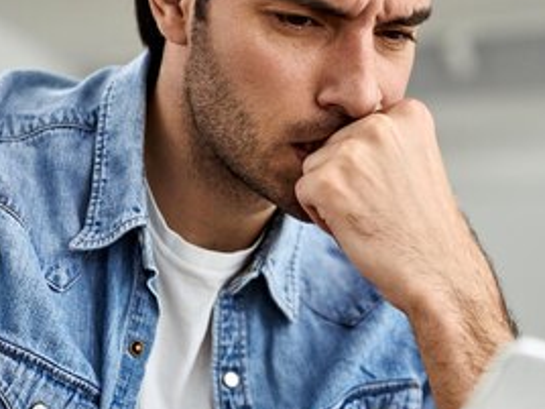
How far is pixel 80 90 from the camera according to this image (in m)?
1.38

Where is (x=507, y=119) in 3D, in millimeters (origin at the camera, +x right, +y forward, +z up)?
(1172, 7322, 429)

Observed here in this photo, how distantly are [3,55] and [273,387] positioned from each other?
19.1ft

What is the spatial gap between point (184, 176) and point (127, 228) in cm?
13

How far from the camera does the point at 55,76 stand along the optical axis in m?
1.40

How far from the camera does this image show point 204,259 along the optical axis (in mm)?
1351

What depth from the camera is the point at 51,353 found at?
1.20 metres

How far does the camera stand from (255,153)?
1.30m

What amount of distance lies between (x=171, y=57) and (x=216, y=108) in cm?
12

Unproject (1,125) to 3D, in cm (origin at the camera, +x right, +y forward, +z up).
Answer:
(-23, 128, 7)

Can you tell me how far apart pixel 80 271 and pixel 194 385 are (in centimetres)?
15

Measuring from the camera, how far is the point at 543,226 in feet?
32.9

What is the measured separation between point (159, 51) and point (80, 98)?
14cm

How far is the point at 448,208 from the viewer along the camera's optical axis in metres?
1.23

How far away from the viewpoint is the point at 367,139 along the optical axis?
1.22 m

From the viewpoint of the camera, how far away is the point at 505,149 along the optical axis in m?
8.50

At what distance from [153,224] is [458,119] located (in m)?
6.06

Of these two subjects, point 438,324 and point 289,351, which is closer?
point 438,324

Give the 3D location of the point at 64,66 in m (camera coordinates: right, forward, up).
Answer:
(-1.02, 7.40, 0.68)

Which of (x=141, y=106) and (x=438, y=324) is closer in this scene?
(x=438, y=324)
